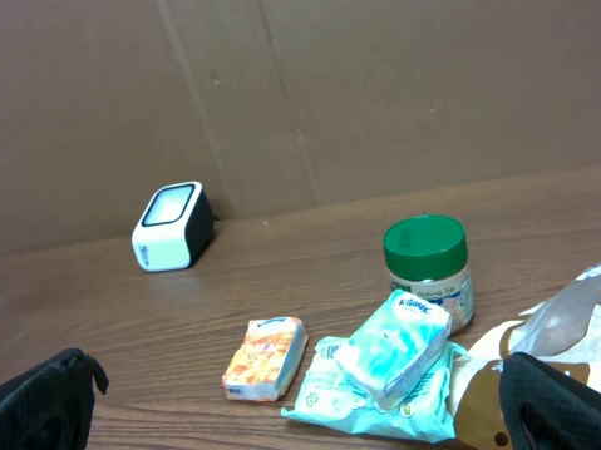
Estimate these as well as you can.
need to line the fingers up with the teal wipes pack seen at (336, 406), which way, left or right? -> right
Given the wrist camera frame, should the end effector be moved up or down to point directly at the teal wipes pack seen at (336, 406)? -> down
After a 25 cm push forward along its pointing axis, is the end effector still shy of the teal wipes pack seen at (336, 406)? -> no
